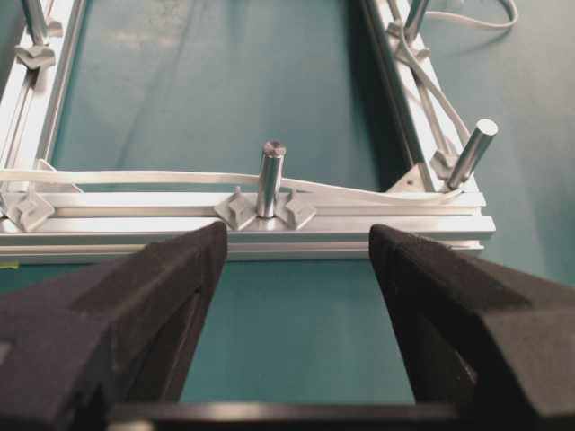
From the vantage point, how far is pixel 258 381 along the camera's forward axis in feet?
0.99

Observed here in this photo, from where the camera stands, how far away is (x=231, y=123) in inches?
16.56

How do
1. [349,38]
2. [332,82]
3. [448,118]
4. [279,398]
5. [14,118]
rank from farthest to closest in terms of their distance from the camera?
[349,38], [332,82], [448,118], [14,118], [279,398]

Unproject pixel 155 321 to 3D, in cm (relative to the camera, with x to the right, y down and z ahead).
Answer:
(-2.3, 2.1, 10.8)

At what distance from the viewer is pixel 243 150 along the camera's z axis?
40.5 cm

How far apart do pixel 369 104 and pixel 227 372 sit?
0.25 meters

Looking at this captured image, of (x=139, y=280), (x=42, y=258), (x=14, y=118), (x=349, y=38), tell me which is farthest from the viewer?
(x=349, y=38)

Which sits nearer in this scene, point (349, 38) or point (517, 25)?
point (349, 38)

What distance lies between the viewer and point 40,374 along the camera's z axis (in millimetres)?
88

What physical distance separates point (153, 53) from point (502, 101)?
11.38 inches

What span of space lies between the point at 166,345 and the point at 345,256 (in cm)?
23.0

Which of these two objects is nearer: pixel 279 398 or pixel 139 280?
pixel 139 280

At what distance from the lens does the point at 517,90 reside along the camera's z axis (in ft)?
1.59

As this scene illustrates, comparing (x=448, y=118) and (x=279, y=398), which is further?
(x=448, y=118)

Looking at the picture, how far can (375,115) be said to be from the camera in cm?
44.3

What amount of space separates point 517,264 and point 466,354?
0.29 metres

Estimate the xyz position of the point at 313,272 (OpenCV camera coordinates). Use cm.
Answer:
(2.2, 3.7, 34.7)

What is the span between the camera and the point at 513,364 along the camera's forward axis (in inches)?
3.31

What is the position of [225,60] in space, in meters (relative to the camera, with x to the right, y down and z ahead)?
(-0.042, -0.124, 0.465)

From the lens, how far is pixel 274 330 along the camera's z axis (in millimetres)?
321

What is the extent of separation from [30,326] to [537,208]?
15.09 inches

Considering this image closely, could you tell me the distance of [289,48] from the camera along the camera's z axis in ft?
1.59

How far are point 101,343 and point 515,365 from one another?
63 mm
